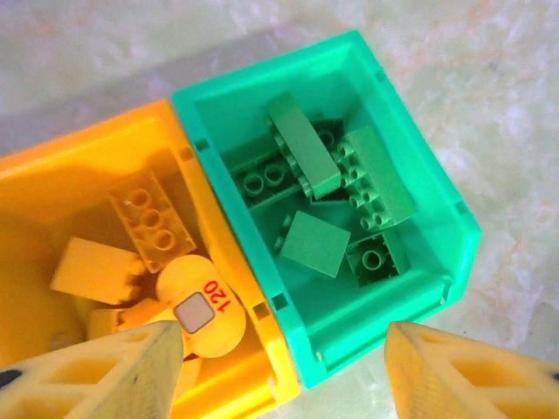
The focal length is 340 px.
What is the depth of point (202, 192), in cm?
17.5
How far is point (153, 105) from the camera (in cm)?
18.3
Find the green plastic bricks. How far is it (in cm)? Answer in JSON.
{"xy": [306, 157], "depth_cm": 20.6}
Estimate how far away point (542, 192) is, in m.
0.29
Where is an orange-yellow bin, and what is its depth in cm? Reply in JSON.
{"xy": [61, 175], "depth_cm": 18.7}
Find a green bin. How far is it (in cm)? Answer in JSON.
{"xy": [349, 74], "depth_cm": 21.8}
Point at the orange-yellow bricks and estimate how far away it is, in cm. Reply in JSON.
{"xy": [148, 218], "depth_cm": 22.5}
